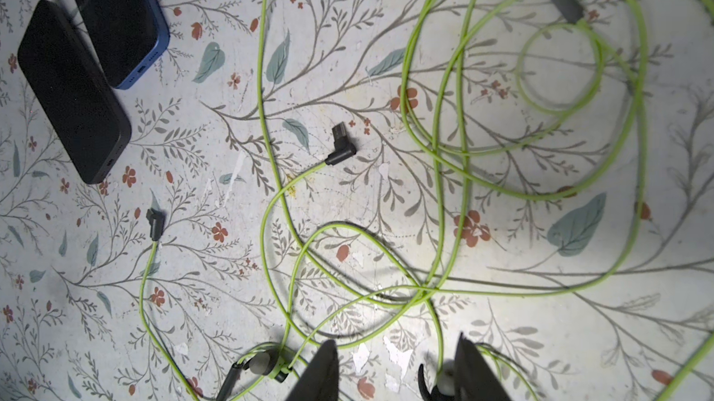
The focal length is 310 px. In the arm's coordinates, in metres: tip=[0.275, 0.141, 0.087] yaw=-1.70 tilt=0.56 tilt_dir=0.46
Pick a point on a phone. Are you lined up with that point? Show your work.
Phone: pixel (77, 98)
Where the gripper would land: (447, 284)
Offset right in the picture ~ -0.313 m
Offset up in the picture ~ 0.115 m
Picture right, in the arm's axes = (cos(yaw), sin(yaw)) = (cos(-1.70), sin(-1.70)) = (-0.129, -0.992)
Picture up, in the arm's axes = (-sin(yaw), cos(yaw)) = (0.992, -0.129)
Move = offset right * picture right + offset up * picture up = -0.313 * (-0.129, -0.992) + 0.115 * (0.992, -0.129) = (0.154, 0.296) m
New position = tip + move = (0.275, 0.141) + (0.154, 0.296) = (0.429, 0.437) m
Distance to move = sqrt(0.154**2 + 0.296**2) = 0.334 m
Lined up (within 0.02 m)? 0.334 >= 0.02, so no
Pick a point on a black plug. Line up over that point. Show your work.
Black plug: pixel (346, 150)
Where the gripper would land: (447, 284)
Offset right in the picture ~ -0.059 m
Offset up in the picture ~ 0.069 m
Picture right, in the arm's axes = (cos(yaw), sin(yaw)) = (cos(-1.70), sin(-1.70)) = (-0.129, -0.992)
Picture up, in the arm's axes = (-sin(yaw), cos(yaw)) = (0.992, -0.129)
Move = offset right * picture right + offset up * picture up = -0.059 * (-0.129, -0.992) + 0.069 * (0.992, -0.129) = (0.076, 0.050) m
New position = tip + move = (0.275, 0.141) + (0.076, 0.050) = (0.351, 0.191) m
Distance to move = sqrt(0.076**2 + 0.050**2) = 0.091 m
Lined up to begin with (within 0.02 m)? 0.091 >= 0.02, so no
